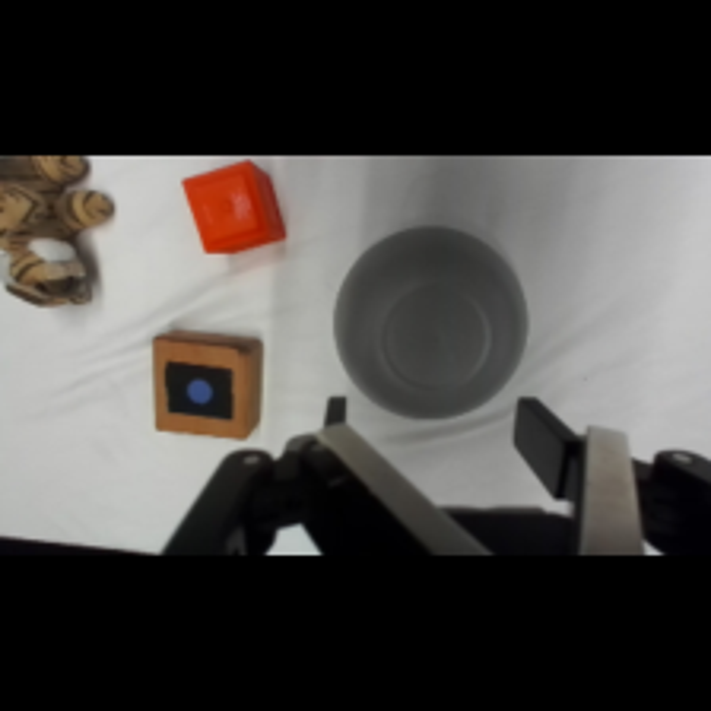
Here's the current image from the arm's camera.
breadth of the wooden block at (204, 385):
91 millimeters
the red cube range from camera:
295 millimeters
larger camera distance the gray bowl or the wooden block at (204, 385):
the wooden block
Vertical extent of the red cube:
52 millimeters
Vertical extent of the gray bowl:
67 millimeters
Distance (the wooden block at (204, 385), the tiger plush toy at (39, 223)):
186 millimeters
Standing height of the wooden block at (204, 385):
36 millimeters
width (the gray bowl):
149 millimeters
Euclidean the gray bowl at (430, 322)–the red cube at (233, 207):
175 millimeters
